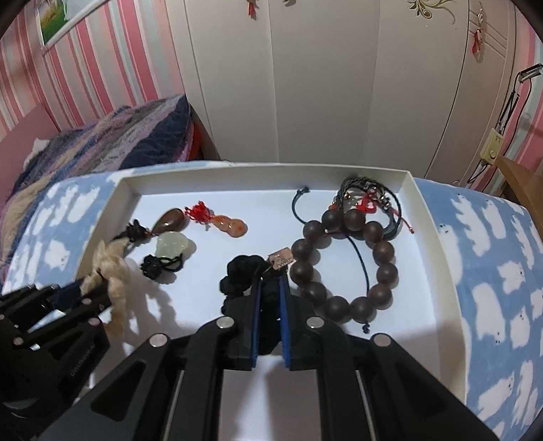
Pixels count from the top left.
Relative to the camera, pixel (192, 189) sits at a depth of 23.1 centimeters.
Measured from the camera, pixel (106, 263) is 13.1 centimeters away.
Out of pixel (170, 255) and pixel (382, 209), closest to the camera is pixel (170, 255).
